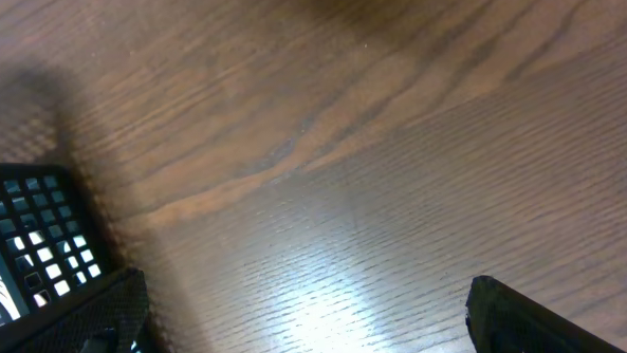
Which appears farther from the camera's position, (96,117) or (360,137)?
(96,117)

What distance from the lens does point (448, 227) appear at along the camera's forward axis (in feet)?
0.765

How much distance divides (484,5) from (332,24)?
95mm

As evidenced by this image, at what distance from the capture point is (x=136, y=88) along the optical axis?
251mm

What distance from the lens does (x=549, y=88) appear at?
0.702 ft

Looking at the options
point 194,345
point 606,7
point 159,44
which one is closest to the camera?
point 606,7

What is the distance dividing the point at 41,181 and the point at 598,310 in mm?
387

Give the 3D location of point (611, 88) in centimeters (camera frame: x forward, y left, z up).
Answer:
(20.9, -18.0, 5.3)

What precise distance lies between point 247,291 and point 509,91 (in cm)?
22.7

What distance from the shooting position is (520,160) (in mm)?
222

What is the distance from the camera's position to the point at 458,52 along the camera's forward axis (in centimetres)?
21.8

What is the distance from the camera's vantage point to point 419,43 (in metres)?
0.221

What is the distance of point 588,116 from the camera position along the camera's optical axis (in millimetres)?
213

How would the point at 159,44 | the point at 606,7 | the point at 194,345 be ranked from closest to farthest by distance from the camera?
the point at 606,7 < the point at 159,44 < the point at 194,345

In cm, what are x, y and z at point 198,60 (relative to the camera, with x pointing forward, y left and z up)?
(24.2, 8.2, 8.3)

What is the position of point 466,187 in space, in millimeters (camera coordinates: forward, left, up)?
(228, -101, -7)

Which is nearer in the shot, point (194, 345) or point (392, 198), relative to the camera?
point (392, 198)

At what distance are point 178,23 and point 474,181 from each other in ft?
0.761

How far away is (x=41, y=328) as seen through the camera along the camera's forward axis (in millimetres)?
64

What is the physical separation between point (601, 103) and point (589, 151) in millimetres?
30

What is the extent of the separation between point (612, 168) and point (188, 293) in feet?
0.996

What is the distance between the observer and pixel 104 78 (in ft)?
0.833

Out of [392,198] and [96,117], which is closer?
[392,198]
